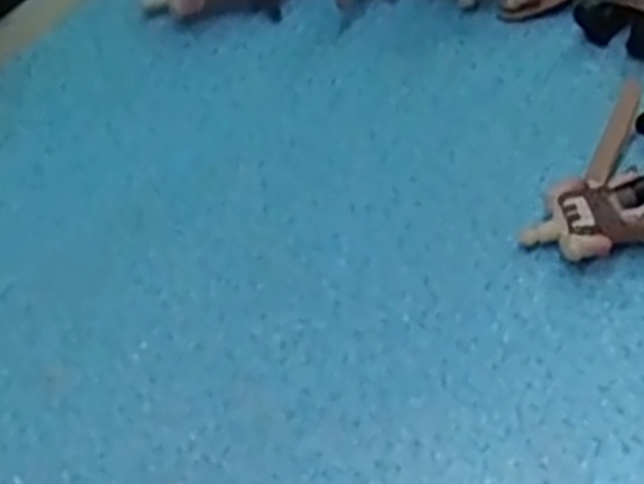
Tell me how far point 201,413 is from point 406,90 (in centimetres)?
16.0

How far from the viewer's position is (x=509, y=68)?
42.0 cm

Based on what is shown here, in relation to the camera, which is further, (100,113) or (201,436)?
(100,113)

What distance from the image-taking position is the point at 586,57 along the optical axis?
1.371 feet

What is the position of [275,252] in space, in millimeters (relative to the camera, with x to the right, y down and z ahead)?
(-17, 4, 382)

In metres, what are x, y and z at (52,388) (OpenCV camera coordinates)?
(-0.092, 0.050, 0.358)

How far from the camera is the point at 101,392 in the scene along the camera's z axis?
14.01 inches

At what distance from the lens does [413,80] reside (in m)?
0.423

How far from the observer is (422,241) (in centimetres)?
38.0

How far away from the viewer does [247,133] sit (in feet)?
1.369

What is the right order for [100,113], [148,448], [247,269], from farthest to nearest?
[100,113]
[247,269]
[148,448]

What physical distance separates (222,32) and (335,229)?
0.391 feet

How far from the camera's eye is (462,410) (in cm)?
34.0

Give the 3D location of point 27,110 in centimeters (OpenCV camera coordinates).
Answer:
(-12.3, -5.5, 43.1)

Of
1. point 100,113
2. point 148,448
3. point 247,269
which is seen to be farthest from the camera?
point 100,113

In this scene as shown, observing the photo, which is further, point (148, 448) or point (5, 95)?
point (5, 95)

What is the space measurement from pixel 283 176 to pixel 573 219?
0.116 m

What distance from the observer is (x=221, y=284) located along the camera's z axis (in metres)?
0.376

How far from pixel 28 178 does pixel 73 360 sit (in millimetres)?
87

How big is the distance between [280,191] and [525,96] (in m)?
0.109

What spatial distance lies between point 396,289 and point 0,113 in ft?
0.608

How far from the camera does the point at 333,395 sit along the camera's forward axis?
347 mm
